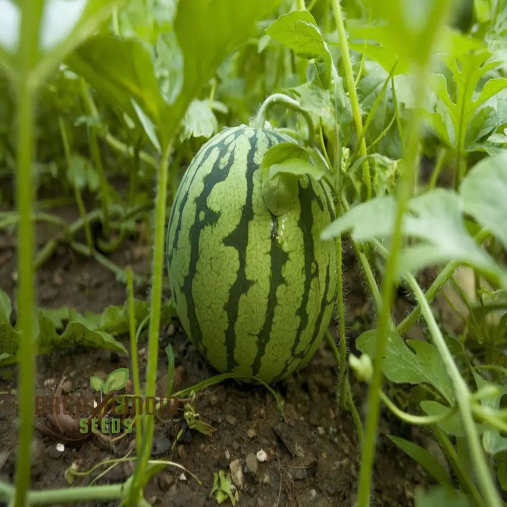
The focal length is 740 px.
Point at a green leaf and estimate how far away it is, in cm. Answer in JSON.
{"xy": [420, 226], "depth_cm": 39.6}
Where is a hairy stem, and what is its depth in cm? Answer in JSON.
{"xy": [154, 324], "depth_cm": 44.0}
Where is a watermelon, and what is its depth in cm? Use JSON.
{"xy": [250, 261], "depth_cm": 55.4}
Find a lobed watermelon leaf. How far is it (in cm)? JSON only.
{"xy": [409, 362], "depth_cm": 51.9}
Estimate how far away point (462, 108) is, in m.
0.566
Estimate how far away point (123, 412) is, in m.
0.558
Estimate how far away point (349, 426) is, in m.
0.632
